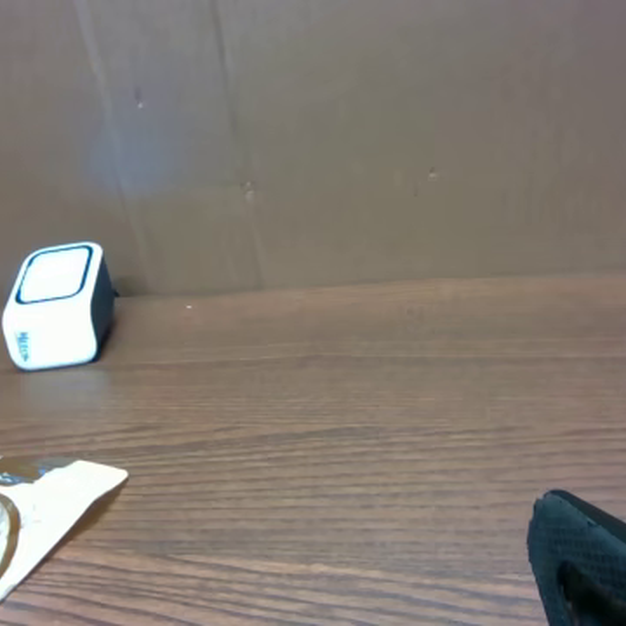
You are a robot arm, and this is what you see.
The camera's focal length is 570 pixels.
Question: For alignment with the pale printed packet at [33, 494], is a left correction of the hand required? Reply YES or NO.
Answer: YES

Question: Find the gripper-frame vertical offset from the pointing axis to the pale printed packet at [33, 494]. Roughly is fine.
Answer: down by 0.21 metres

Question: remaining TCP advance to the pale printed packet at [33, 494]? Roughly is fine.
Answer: 0.23 metres

